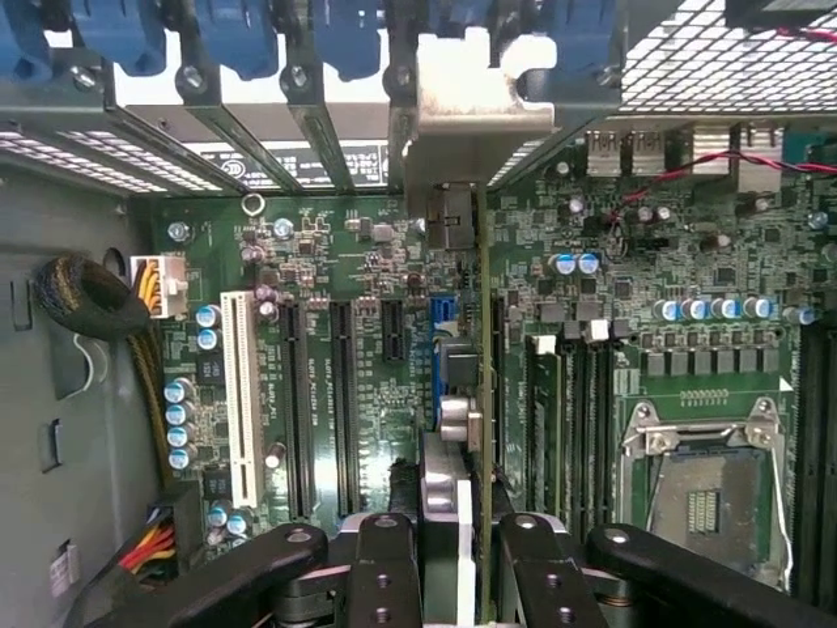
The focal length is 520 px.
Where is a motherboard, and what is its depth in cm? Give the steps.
Pixel: (649, 314)
Endpoints: (164, 333), (798, 374)
Size in pixels = √((798 − 164)² + (374 − 333)²) = 635 px
True size ≈ 27.4 cm
Depth = focal length × true size ÷ size in pixels = 520 × 27.4 ÷ 635 = 22.4 cm
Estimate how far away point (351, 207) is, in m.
0.209
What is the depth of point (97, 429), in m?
0.176
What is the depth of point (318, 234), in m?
0.210
